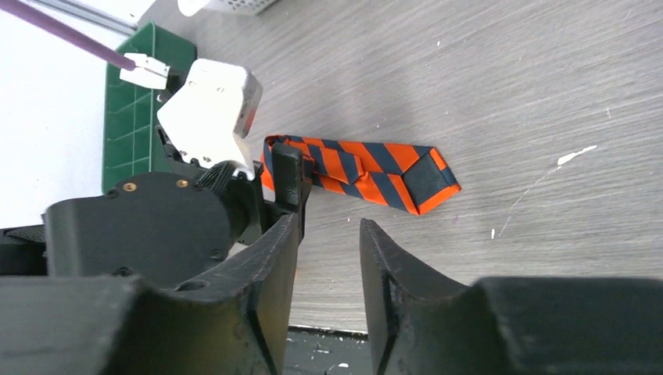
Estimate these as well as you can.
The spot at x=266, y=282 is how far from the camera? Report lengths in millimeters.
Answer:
88
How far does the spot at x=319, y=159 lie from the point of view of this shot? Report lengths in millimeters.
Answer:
420
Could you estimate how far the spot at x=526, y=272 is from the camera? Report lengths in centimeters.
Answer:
28.1
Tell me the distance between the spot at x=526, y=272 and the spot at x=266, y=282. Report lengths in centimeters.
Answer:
26.7
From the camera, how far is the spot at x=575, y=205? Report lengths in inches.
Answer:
10.3
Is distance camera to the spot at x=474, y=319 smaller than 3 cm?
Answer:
no
